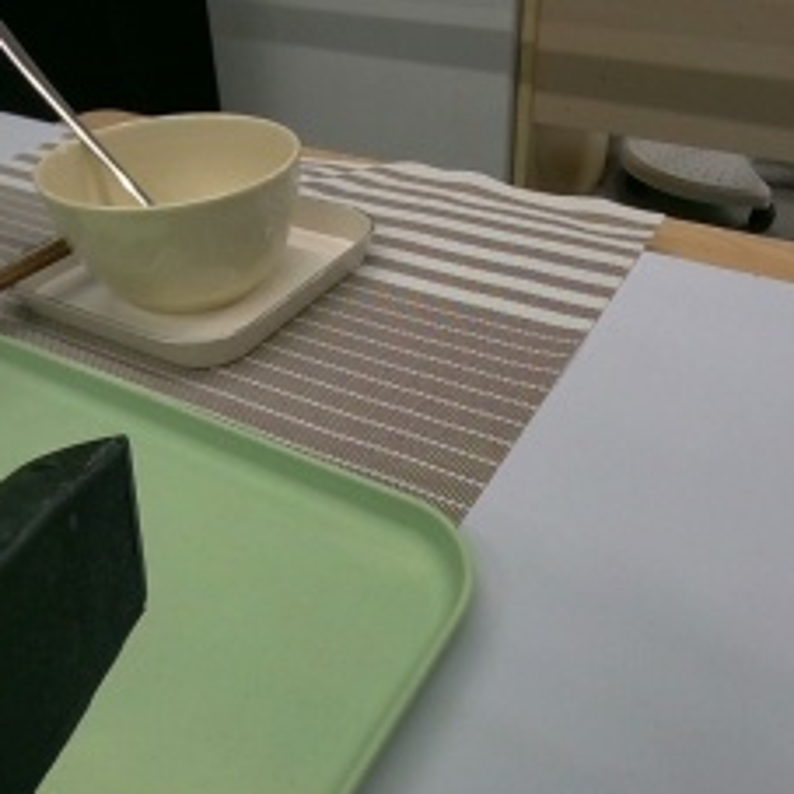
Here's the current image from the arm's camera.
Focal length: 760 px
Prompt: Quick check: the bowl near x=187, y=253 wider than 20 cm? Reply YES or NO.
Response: NO

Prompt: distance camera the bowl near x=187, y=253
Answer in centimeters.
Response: 32.3 cm

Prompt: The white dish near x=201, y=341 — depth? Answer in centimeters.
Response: 32.2 cm

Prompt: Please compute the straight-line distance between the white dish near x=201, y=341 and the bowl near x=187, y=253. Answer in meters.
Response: 0.038 m

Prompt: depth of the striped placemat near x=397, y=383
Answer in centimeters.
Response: 32.4 cm

